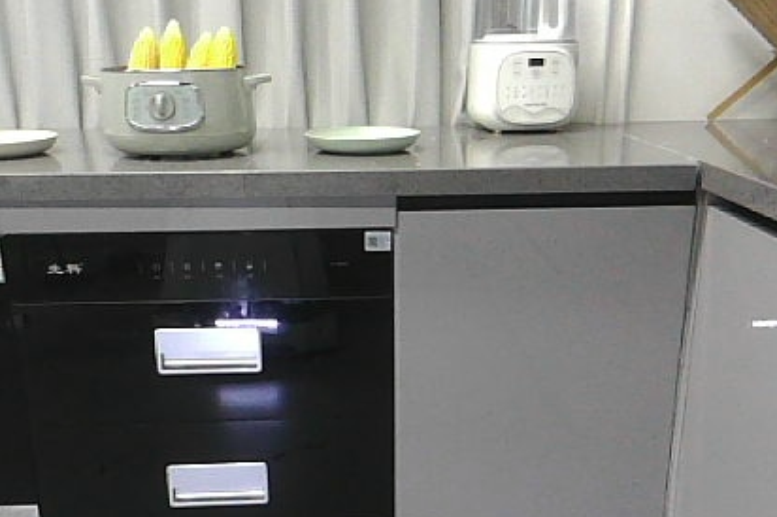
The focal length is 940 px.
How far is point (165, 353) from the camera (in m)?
1.487
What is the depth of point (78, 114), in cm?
197.0
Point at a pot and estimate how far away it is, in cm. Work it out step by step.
Position in the image: (178, 110)
Endpoints: (100, 112), (251, 112)
Size in the image = 251 - 100 = 151 px
True size ≈ 23.6 cm
Distance from the camera = focal length · true size / size in the image = 940 · 23.6 / 151 = 146.9 cm
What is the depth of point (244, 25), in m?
1.918
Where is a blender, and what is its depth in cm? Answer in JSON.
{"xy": [523, 66], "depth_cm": 176.1}
